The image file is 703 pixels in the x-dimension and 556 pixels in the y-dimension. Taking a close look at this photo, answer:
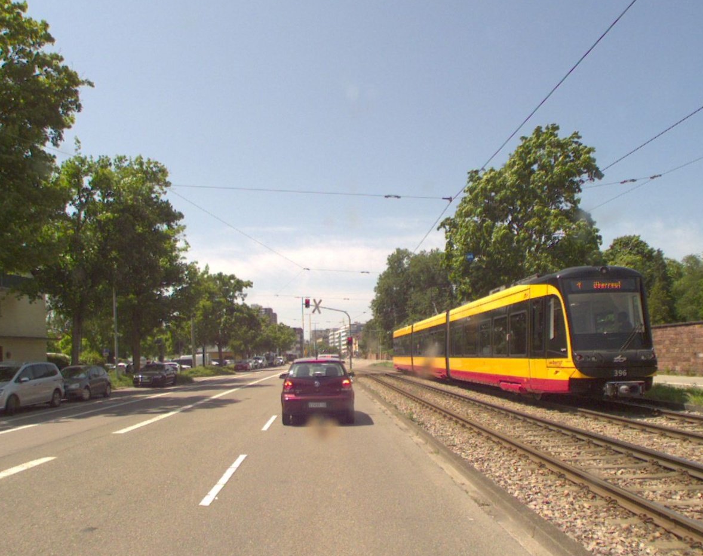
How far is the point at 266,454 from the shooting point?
331 inches

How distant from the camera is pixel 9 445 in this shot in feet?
33.0

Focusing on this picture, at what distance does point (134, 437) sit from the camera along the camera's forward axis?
10.6 m

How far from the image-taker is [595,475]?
6334 millimetres

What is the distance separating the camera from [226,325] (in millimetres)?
70706

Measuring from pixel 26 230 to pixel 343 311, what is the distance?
105 feet

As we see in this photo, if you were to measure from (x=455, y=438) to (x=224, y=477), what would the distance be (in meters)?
4.58

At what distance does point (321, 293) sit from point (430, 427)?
38.7m

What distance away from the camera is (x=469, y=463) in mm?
7313

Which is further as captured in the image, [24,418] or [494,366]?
[494,366]

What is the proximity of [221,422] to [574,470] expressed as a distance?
326 inches

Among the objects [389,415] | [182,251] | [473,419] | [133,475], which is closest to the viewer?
[133,475]

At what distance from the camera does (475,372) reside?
2172cm

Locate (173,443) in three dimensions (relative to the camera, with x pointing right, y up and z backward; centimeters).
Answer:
(-320, -288, -980)

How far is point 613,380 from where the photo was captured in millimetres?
14917

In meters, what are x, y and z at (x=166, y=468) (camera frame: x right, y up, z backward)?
(-2.54, -2.54, -7.44)

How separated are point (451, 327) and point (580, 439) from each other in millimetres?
16127

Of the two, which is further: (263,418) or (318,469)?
(263,418)

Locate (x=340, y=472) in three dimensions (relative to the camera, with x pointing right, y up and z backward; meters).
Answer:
(-0.16, -2.43, -7.10)

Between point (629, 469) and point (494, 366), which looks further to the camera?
point (494, 366)

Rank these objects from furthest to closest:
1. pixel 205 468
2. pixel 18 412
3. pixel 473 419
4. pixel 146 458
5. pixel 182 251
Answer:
pixel 182 251 → pixel 18 412 → pixel 473 419 → pixel 146 458 → pixel 205 468

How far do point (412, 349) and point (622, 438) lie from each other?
27.5 meters

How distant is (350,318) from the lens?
50056 millimetres
